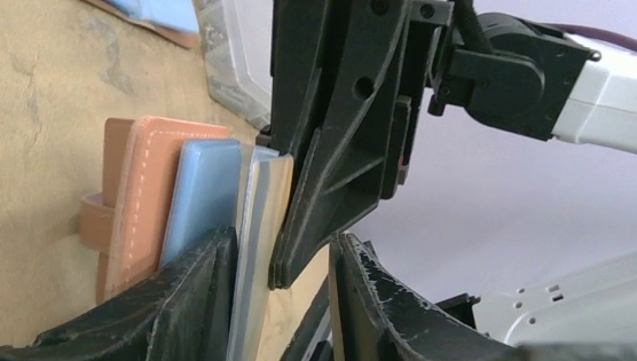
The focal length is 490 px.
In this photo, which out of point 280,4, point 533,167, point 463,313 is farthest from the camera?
point 533,167

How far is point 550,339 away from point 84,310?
329 millimetres

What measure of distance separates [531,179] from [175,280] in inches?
25.28

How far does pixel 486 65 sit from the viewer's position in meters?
0.267

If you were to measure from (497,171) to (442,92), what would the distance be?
1.408 feet

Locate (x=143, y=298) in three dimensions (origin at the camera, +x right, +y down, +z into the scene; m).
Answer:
(-0.032, 0.022, 0.090)

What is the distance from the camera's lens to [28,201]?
9.23 inches

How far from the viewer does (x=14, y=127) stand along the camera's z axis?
0.789ft

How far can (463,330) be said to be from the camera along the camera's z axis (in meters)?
0.078

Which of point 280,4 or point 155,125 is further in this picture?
point 280,4

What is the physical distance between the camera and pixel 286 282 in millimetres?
178

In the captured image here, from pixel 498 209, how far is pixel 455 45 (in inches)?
18.01

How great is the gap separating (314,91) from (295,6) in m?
0.037

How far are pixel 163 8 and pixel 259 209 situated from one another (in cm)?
29.9

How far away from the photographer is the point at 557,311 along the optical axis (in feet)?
1.256

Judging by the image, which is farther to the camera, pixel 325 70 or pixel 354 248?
pixel 325 70

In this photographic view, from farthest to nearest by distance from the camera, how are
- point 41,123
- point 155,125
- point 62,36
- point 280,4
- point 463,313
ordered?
point 463,313 > point 62,36 > point 41,123 > point 280,4 > point 155,125

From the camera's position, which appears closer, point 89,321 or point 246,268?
point 89,321

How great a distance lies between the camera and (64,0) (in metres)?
0.306

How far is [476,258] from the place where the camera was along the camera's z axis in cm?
70.4

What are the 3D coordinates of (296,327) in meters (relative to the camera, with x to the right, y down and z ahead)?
(-0.021, 0.133, 0.453)

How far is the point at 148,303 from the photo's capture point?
0.288 ft

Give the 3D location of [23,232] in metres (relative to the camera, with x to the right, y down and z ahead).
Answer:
(-0.138, 0.024, 0.227)
